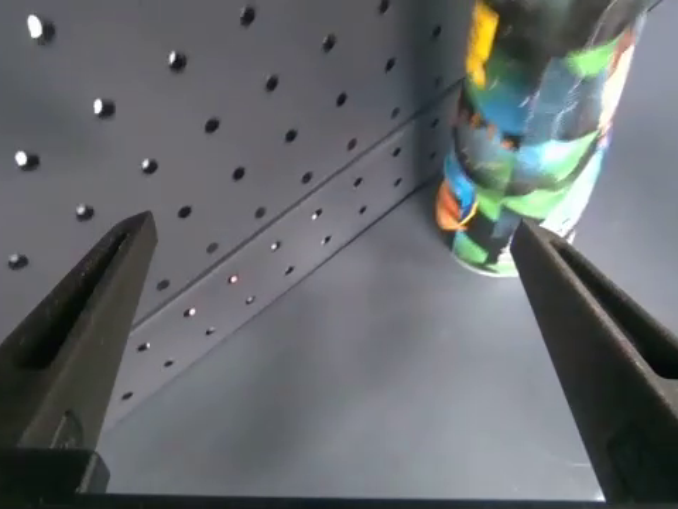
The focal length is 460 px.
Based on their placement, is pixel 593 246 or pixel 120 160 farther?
pixel 593 246

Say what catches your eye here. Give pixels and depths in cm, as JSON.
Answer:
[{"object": "back can", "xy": [530, 143], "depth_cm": 17.4}]

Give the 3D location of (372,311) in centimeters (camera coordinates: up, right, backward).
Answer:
(-2.8, 1.6, -23.0)

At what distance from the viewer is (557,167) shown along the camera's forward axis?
183 millimetres

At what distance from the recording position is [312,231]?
224mm

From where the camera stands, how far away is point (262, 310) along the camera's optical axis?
23.7 cm

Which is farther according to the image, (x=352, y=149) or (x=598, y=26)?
(x=352, y=149)

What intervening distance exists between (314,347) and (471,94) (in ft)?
0.424

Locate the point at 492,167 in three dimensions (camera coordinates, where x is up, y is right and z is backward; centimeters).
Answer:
(3.4, 6.0, -18.9)

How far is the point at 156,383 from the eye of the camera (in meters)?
0.216

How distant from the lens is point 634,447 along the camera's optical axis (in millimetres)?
84

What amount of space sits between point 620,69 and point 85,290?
6.81 inches

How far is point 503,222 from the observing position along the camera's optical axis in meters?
0.208

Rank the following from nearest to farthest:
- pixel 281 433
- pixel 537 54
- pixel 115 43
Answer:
pixel 115 43, pixel 537 54, pixel 281 433

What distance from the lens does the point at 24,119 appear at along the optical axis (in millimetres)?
110

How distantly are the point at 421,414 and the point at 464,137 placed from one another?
11.7cm

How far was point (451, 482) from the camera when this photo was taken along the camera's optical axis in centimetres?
18.7

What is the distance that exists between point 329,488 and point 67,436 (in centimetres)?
13.9
